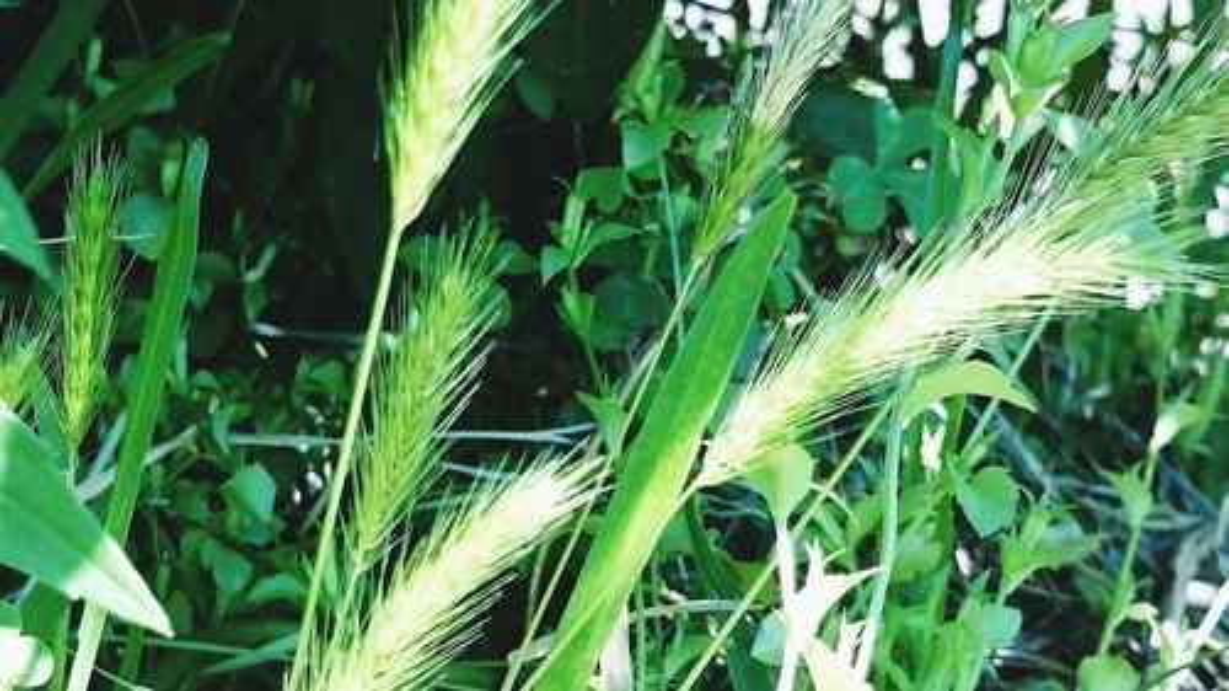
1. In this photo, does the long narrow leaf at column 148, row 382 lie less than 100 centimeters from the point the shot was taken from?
Yes
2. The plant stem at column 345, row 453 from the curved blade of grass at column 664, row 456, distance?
Approximately 7.6 centimeters
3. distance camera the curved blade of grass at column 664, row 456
Approximately 60.2 centimeters
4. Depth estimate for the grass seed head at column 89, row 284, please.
Approximately 61.4 centimeters
